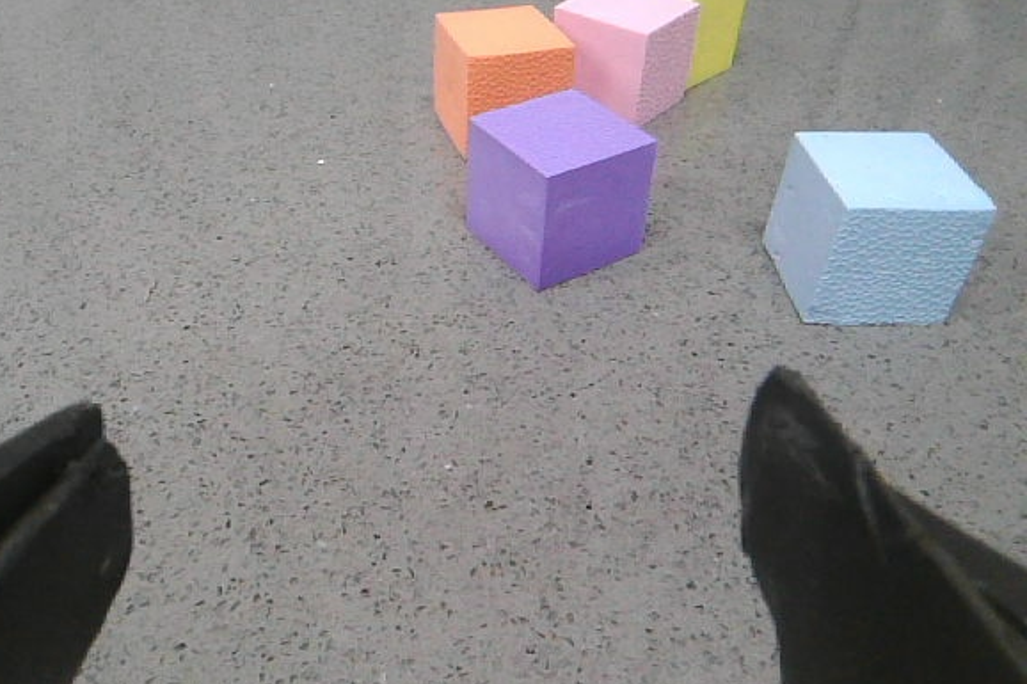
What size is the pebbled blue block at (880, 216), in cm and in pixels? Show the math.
Real size ~ 8.1 cm
Edge pixels: (880, 132), (880, 322)
Apparent size = 322 - 132 = 190 px
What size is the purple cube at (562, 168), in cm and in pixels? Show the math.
Real size ~ 8.8 cm
Edge pixels: (562, 93), (562, 281)
Apparent size = 281 - 93 = 188 px
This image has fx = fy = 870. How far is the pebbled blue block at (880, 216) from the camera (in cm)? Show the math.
Depth = focal length * real size / apparent size = 870 * 8.1 / 190 = 37.1 cm
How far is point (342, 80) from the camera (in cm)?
55.6
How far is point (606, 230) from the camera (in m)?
0.386
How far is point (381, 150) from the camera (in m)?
0.486
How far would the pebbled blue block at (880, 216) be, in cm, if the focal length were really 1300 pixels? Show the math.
Depth = focal length * real size / apparent size = 1300 * 8.1 / 190 = 55.4 cm
